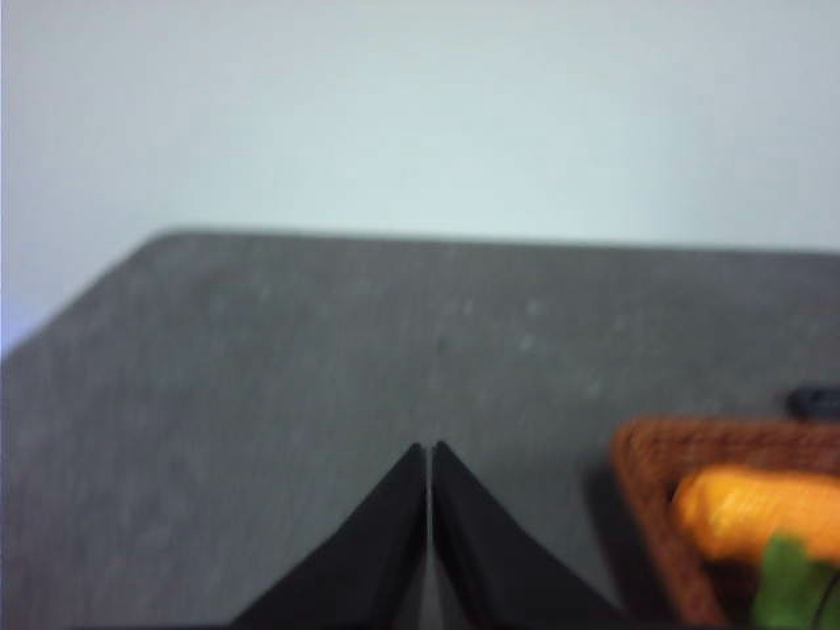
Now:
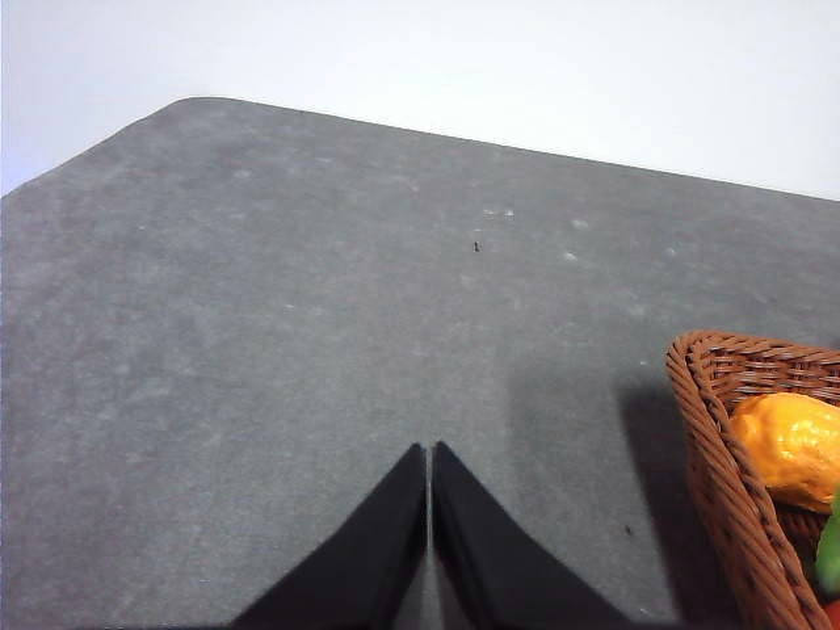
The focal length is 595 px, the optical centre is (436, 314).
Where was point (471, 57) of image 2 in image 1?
[418, 166]
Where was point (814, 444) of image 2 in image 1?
[746, 512]
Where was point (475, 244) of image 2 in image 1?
[439, 343]
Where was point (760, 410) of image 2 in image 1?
[697, 485]
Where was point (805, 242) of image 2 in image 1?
[742, 297]
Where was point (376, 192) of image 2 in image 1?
[343, 303]
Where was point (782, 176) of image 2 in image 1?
[715, 235]
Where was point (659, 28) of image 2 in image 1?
[581, 123]
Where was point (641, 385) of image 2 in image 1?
[601, 464]
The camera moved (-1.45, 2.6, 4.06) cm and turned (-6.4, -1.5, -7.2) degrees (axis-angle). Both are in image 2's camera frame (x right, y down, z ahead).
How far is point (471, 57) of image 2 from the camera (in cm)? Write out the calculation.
Same point in image 1: (418, 166)
Lens distortion: small
Corrected for the turn = (418, 166) rotated by (6.4, 1.5, 7.2) degrees = (457, 93)
Disparity in y = 93 - 57 = 36 px
Pixels from centre = 93 - 314 = -221 px
Depth = (focal length * move down - pixels from centre * move ahead) / disparity = (595 * 2.6 - (-221) * 4.06) / 36 = (1547 - (-897.26)) / 36 = 2444.26 / 36 = 67.9 cm
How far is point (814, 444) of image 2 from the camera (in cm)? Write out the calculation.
Same point in image 1: (746, 512)
Lens distortion: small
Corrected for the turn = (746, 512) rotated by (6.4, 1.5, 7.2) degrees = (732, 480)
Disparity in x = 732 - 814 = -82 px
Pixels from centre = 732 - 436 = 296 px
Depth = (focal length * move right - pixels from centre * move ahead) / disparity = (595 * (-1.45) - 296 * 4.06) / (-82) = (-862.75 - 1201.76) / (-82) = -2064.51 / (-82) = 25.2 cm
